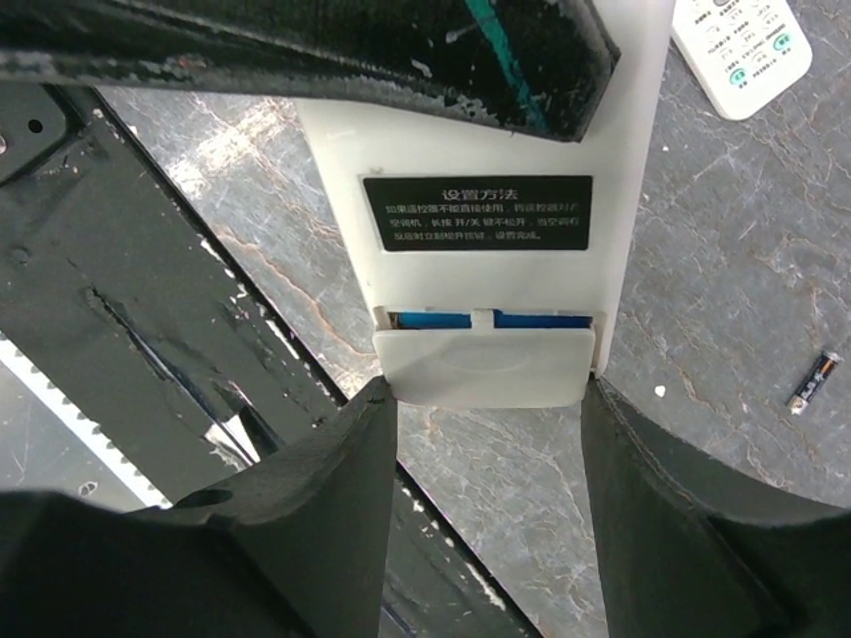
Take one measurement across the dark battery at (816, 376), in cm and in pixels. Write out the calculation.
Real size ≈ 4.1 cm
Endpoints: (791, 411), (834, 353)
Apparent size = sqrt((834 - 791)^2 + (411 - 353)^2) = 72 px
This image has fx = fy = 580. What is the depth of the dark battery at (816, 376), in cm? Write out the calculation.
Depth = focal length * real size / apparent size = 580 * 4.1 / 72 = 33.0 cm
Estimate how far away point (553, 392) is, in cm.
14.0
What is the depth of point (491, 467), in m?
0.342
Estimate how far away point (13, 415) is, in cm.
30.8
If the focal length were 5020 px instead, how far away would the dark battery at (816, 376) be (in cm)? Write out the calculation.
Depth = focal length * real size / apparent size = 5020 * 4.1 / 72 = 285.9 cm
